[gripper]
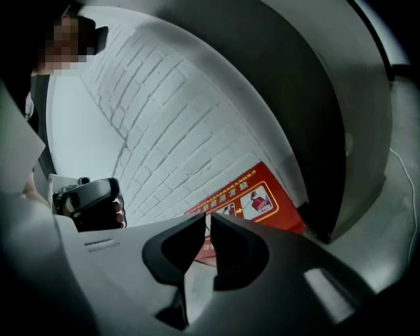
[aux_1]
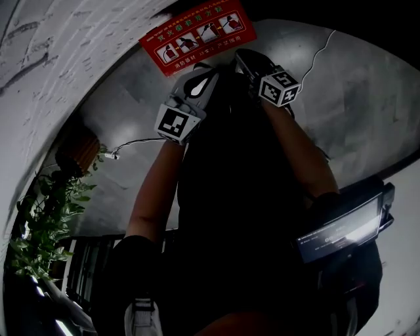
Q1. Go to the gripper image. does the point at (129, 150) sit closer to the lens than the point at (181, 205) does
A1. Yep.

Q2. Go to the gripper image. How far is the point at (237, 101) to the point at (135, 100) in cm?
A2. 37.2 cm.

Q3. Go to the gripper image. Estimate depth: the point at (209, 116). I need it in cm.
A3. 28.6 cm.

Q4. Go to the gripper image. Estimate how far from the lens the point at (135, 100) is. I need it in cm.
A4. 28.1 cm.

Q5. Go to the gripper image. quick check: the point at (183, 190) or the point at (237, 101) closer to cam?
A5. The point at (237, 101).

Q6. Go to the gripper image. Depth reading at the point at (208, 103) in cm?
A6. 26.9 cm.

